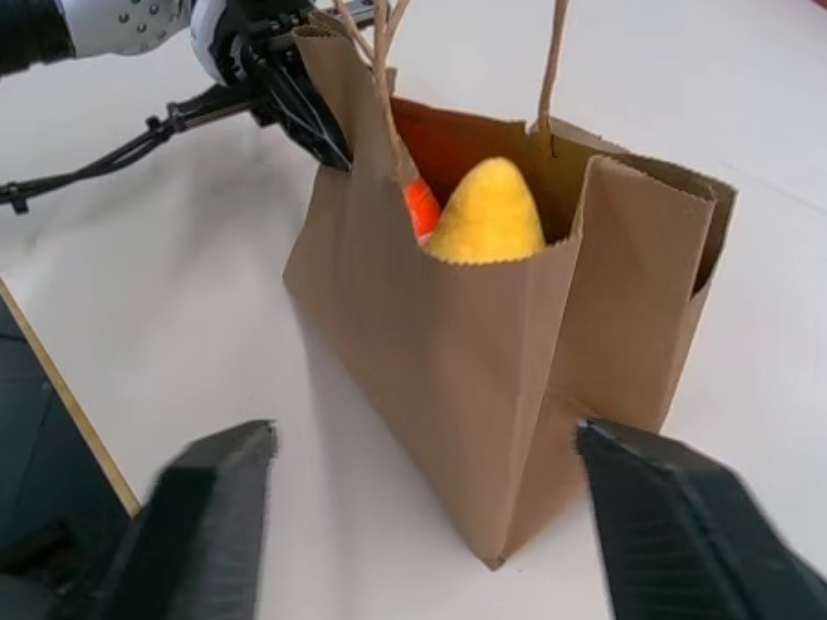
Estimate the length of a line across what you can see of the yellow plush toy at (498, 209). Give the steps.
Physical size ≈ 3.4 cm
Edges: (437, 225), (533, 201)
Size in the image = √((533 − 437)² + (225 − 201)²) = 99 px
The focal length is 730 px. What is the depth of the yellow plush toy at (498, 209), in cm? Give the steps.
Distance from the camera = focal length × physical size ÷ size in the image = 730 × 3.4 ÷ 99 = 25.1 cm
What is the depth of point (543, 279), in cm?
19.0
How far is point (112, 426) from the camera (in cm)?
33.7
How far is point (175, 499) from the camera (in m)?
0.073
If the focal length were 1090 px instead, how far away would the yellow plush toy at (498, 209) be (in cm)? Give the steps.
Distance from the camera = focal length × physical size ÷ size in the image = 1090 × 3.4 ÷ 99 = 37.4 cm
